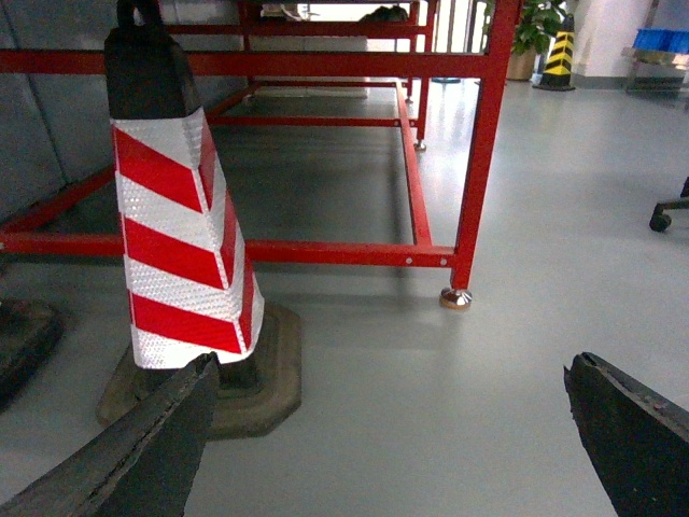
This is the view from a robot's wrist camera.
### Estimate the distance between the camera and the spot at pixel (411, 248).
Maybe 101.5 centimetres.

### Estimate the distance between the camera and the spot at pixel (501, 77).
Maybe 77.3 centimetres.

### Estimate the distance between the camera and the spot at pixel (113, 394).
Maybe 78.3 centimetres.

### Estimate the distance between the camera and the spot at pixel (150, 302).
Maybe 68.8 centimetres.

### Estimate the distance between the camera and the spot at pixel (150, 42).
Maybe 55.5 centimetres.

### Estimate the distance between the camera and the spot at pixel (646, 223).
Maybe 147.4 centimetres.

